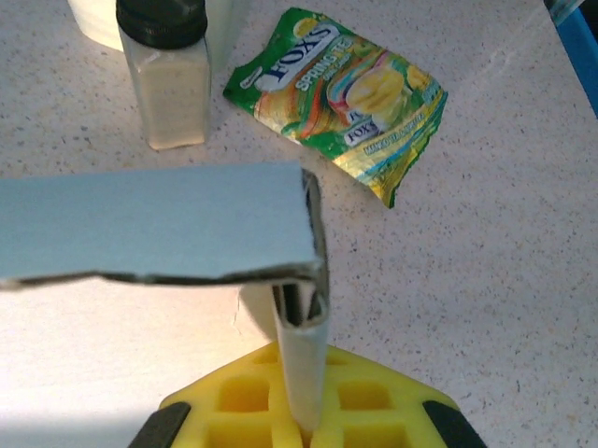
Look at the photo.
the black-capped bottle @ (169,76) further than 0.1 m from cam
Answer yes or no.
Yes.

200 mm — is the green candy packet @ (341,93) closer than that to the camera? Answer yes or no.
No.

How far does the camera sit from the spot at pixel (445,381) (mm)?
248 mm.

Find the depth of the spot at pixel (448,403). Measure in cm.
6.2 cm.

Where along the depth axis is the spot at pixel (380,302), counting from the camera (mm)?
257 mm.

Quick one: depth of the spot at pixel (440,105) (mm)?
305 mm.

